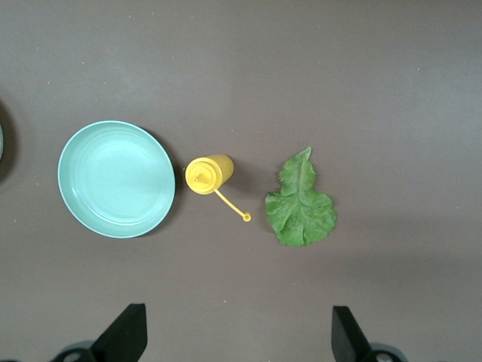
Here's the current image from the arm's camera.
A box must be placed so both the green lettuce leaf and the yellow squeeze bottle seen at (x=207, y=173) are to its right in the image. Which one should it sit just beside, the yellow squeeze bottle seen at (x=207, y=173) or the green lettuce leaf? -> The yellow squeeze bottle.
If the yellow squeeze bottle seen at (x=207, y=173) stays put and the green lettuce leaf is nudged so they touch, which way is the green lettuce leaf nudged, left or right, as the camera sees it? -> Left.
